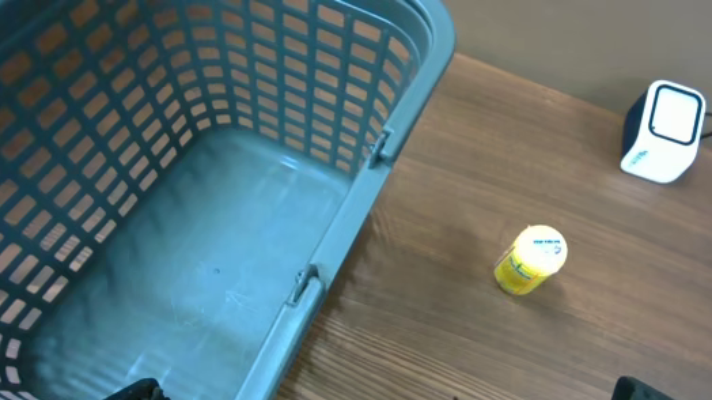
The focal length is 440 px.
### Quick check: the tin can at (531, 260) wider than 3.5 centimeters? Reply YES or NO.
YES

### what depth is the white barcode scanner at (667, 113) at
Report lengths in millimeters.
635 millimeters

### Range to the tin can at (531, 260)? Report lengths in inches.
19 inches

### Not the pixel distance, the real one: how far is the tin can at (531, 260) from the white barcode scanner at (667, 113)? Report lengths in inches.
14 inches

